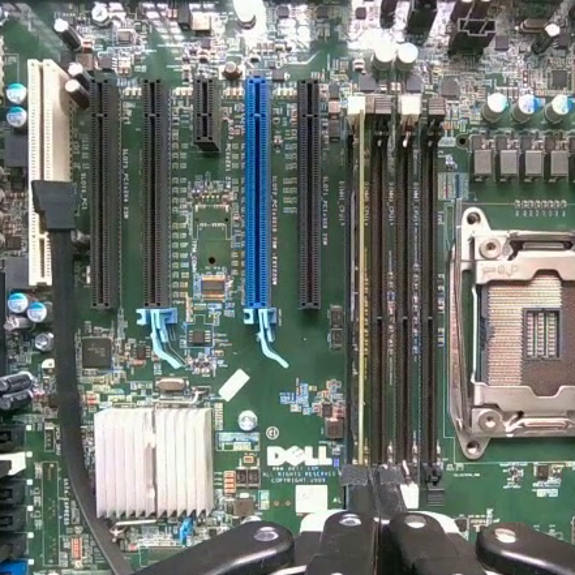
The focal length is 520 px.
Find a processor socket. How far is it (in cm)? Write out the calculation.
Position in the image: (540, 300)
Endpoints: (540, 231), (542, 436)
Span in the image = √((542 − 540)² + (436 − 231)²) = 205 px
Physical span ≈ 8.3 cm
Distance from the camera = focal length × physical span / span in the image = 520 × 8.3 / 205 = 21.1 cm
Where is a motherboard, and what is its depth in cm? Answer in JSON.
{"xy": [355, 211], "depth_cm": 20.8}
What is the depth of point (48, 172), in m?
0.193
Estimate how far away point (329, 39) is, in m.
0.209
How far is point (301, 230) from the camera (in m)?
0.206
